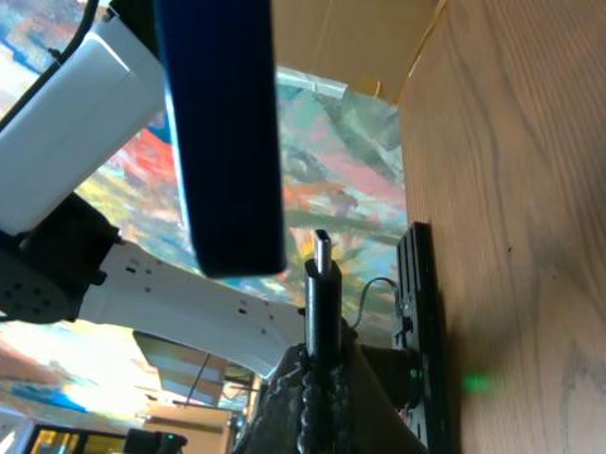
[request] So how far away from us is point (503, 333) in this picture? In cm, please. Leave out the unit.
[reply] 35.3
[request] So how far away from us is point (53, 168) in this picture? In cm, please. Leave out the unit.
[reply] 25.9
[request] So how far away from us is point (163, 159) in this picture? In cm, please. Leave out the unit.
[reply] 104.9
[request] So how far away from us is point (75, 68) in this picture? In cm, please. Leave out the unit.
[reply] 22.2
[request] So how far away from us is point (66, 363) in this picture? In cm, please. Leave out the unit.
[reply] 273.6
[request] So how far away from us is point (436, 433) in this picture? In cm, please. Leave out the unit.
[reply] 39.3
